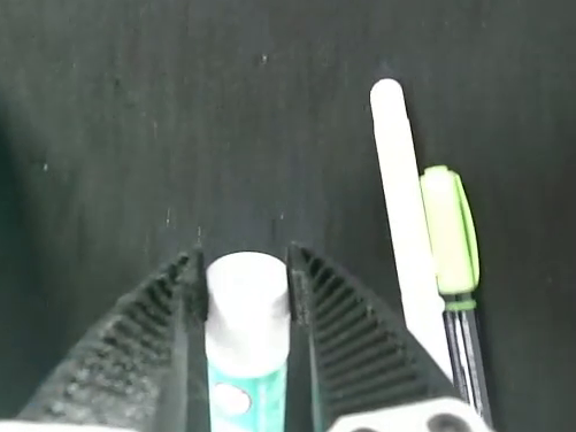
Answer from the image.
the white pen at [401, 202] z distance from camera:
7 in
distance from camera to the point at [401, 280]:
7 in
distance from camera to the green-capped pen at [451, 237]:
7 in
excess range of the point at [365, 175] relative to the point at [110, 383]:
4 in
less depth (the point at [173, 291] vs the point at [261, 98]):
the point at [173, 291]
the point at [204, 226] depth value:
8 in
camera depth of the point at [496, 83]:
7 in
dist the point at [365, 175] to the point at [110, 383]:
5 in
